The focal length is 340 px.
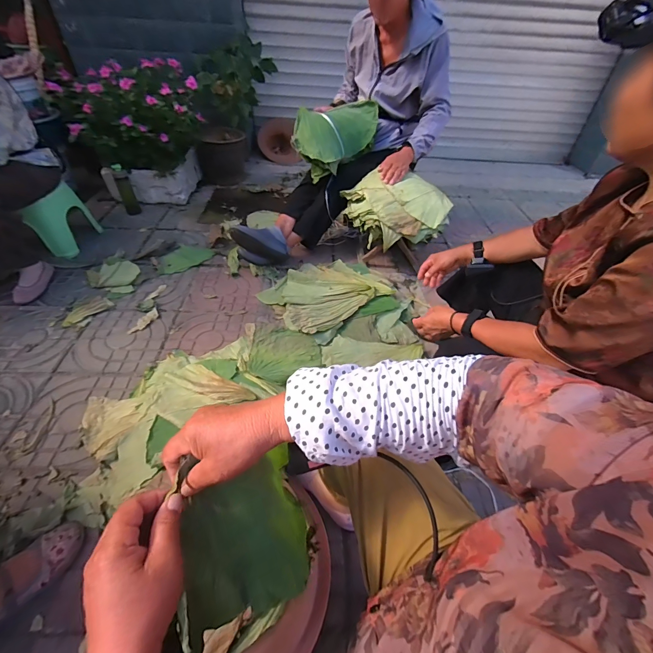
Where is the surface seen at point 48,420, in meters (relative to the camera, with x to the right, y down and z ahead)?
(-0.822, 0.277, 0.997)

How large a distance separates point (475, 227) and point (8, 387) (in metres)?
2.31

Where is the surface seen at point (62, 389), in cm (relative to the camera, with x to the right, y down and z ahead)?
(-83.9, 20.1, 107.2)

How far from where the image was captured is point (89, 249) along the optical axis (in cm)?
167.7

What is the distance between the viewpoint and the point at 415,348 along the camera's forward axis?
4.069ft

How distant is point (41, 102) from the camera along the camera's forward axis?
1.83m

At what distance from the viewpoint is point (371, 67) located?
1.48 metres

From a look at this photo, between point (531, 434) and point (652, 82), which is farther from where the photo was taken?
point (652, 82)

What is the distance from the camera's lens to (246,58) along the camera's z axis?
2018 mm

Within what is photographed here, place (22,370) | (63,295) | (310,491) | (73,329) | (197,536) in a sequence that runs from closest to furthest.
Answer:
1. (197,536)
2. (310,491)
3. (22,370)
4. (73,329)
5. (63,295)

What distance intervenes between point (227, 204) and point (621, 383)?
201.8cm

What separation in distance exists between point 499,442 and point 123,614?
315mm

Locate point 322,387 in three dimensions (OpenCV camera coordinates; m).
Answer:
(-0.004, 0.061, 0.339)

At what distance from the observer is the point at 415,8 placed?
1330 millimetres

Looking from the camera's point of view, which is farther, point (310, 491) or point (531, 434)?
point (310, 491)

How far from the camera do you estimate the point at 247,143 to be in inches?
92.21

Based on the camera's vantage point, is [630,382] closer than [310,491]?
Yes

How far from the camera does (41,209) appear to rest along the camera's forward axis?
143.9 centimetres

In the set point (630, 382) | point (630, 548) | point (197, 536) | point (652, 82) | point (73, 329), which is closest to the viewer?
point (630, 548)

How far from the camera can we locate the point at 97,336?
1.23 meters

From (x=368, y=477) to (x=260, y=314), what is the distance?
0.97 m

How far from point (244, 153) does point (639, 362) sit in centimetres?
244.3

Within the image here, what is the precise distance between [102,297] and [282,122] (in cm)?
182.3
